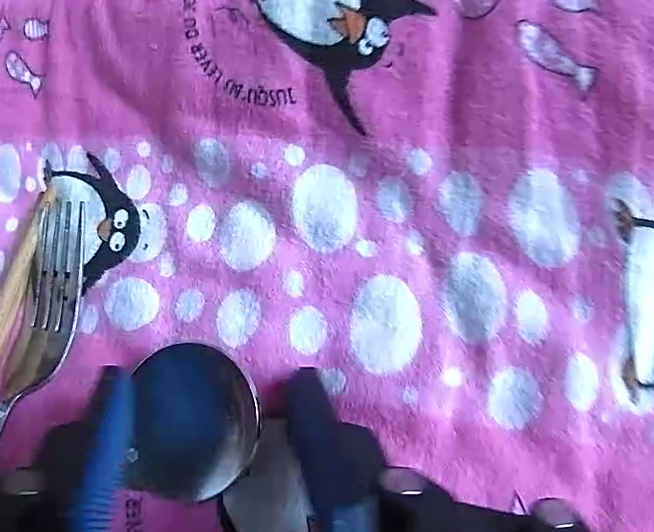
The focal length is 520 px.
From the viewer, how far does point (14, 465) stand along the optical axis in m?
0.121

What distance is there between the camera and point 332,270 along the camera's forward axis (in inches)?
5.43

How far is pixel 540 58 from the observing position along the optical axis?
0.413 ft

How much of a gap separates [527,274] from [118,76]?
0.143m

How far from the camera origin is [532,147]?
129 mm

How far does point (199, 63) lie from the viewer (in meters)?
0.151

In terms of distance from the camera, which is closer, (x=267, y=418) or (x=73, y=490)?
(x=73, y=490)

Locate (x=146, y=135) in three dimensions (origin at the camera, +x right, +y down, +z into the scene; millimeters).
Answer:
(-59, -44, 162)

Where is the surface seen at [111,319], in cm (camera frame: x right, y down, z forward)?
(-6.3, 1.6, 14.4)

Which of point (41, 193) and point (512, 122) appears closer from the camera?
point (512, 122)

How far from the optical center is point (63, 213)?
16.4cm

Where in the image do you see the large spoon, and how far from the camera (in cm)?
(197,421), 12.2 cm

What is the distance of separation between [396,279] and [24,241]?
12.8 centimetres

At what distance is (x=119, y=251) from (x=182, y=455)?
0.226ft

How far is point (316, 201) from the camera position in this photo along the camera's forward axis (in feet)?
0.476

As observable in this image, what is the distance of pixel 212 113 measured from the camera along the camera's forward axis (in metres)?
0.153

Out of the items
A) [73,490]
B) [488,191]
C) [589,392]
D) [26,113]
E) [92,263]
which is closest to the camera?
[73,490]

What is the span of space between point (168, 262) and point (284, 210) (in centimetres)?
3.7
